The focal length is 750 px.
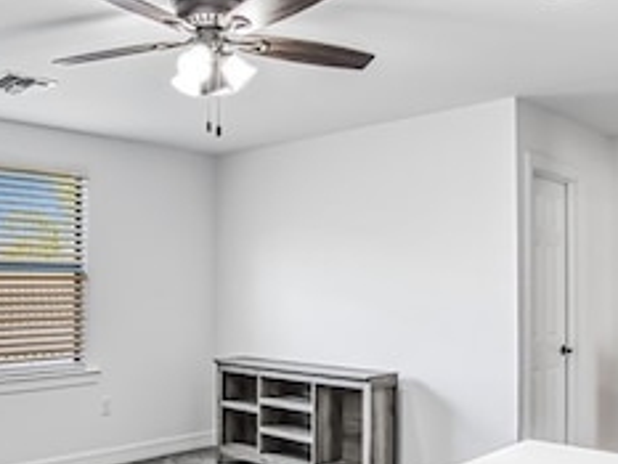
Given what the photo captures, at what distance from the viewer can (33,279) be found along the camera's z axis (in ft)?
15.8

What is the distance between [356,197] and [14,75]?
8.09 ft

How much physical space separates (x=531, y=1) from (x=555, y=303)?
103 inches

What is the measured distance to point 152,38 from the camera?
3096 millimetres

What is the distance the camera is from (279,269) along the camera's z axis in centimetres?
566

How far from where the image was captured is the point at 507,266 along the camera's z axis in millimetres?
4489

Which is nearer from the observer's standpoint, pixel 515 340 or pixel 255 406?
pixel 515 340

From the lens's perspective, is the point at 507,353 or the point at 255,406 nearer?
the point at 507,353

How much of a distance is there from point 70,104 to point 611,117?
11.1ft

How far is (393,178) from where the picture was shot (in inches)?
198

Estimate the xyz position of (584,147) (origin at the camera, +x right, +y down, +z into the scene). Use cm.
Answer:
(177, -55, 532)

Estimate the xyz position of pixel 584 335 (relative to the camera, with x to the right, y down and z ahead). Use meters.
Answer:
(1.79, 0.70, 5.32)

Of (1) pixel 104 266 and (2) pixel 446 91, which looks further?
(1) pixel 104 266

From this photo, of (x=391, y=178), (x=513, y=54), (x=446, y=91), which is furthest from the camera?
(x=391, y=178)

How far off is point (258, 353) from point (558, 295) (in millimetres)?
2133

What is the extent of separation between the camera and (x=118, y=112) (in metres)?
4.50

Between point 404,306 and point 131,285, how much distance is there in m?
1.96

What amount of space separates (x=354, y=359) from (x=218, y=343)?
1339 mm

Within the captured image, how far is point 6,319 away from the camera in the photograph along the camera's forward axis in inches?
184

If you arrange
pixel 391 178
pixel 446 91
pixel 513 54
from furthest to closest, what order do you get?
pixel 391 178, pixel 446 91, pixel 513 54

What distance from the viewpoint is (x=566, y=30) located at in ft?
10.8

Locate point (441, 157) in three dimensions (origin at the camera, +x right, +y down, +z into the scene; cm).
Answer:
(77, -45, 481)

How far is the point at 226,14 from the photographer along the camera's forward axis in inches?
100
